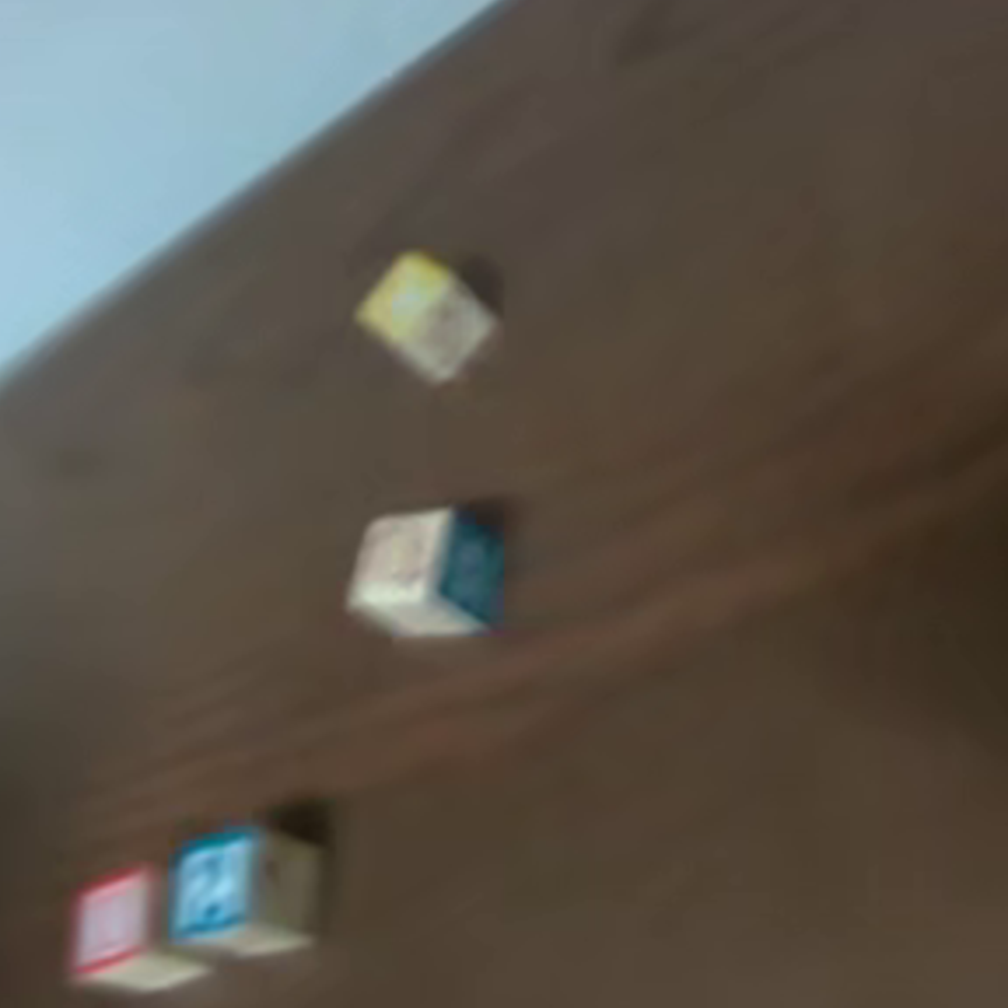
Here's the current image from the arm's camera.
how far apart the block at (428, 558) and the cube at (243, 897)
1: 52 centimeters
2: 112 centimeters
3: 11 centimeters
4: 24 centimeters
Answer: 3
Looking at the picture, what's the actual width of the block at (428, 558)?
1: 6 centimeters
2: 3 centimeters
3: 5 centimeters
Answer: 3
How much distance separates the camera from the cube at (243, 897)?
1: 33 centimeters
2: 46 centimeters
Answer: 1
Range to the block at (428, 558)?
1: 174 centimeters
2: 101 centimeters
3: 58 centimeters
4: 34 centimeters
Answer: 4
